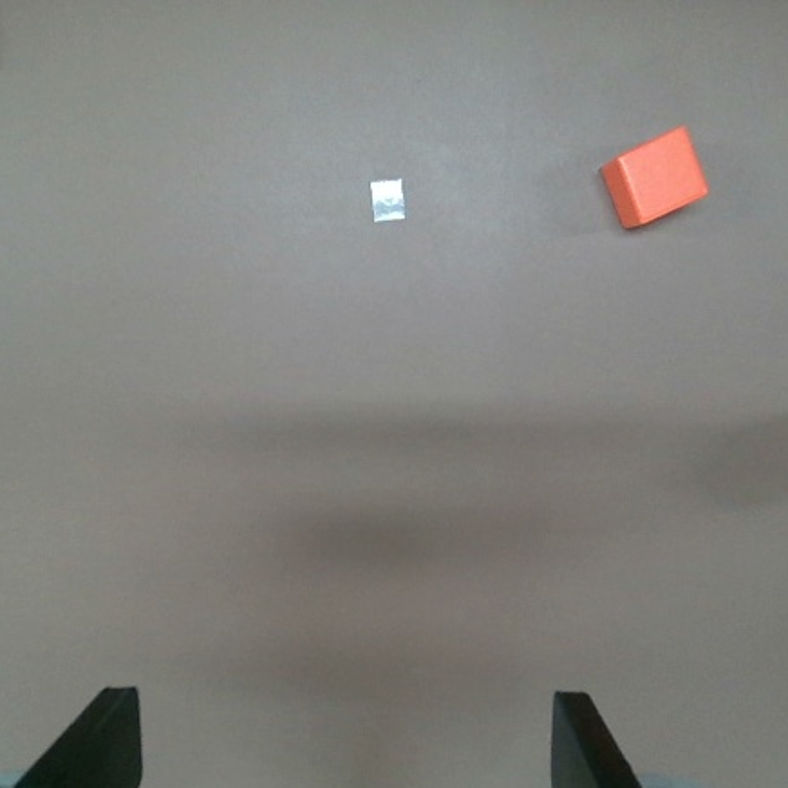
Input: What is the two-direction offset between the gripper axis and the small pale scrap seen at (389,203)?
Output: Move the gripper 0.7 centimetres to the right and 21.1 centimetres up.
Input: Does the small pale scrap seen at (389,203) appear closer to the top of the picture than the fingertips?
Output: Yes.
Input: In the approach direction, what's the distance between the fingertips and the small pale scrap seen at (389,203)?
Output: About 39.2 centimetres along the axis.
